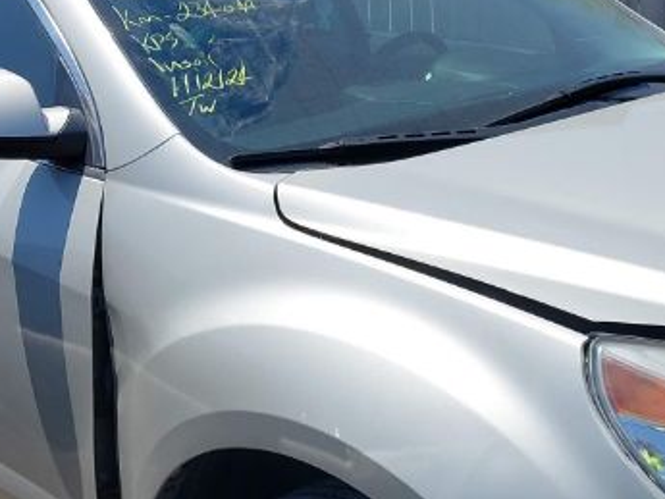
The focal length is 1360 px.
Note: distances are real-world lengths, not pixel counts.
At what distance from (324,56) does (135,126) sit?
504 mm

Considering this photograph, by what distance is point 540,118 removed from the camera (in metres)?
2.84

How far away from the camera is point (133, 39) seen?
2774 mm

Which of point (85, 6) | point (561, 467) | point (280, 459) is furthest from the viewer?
point (85, 6)

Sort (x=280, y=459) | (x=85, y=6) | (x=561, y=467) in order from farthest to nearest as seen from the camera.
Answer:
1. (x=85, y=6)
2. (x=280, y=459)
3. (x=561, y=467)

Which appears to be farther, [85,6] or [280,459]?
[85,6]

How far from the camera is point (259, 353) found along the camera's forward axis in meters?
2.26

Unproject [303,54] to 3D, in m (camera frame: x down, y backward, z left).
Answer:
(-0.42, -2.92, 0.06)

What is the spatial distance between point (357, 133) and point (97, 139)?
512 millimetres

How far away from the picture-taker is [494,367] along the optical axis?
78.5 inches

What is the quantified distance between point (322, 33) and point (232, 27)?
0.71 feet

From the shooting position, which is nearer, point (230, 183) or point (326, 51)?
point (230, 183)

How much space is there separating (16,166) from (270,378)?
91 centimetres

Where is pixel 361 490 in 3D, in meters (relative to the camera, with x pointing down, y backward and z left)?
(0.37, -2.10, -0.05)

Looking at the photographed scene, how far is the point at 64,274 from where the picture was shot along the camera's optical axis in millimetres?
2664

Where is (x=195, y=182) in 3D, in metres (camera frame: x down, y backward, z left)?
(-0.12, -2.51, 0.25)

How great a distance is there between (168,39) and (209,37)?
87mm

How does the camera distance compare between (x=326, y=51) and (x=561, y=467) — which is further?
(x=326, y=51)

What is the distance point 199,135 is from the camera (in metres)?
2.60

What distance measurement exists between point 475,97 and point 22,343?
108 cm

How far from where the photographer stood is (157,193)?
2553 millimetres

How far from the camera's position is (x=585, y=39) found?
3.36m

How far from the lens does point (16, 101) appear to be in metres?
2.64
